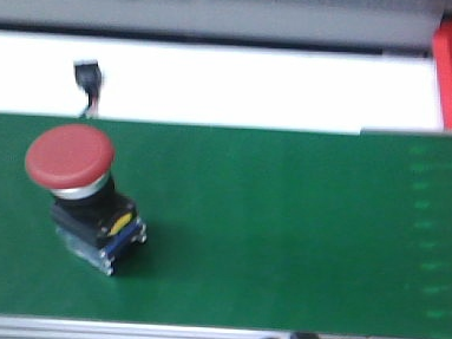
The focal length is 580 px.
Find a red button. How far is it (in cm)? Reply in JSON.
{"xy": [71, 154], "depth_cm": 26.8}
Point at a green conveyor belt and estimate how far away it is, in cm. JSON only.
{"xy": [288, 230], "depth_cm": 33.0}
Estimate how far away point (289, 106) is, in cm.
49.5
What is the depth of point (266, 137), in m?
0.373
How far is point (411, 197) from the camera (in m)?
0.346
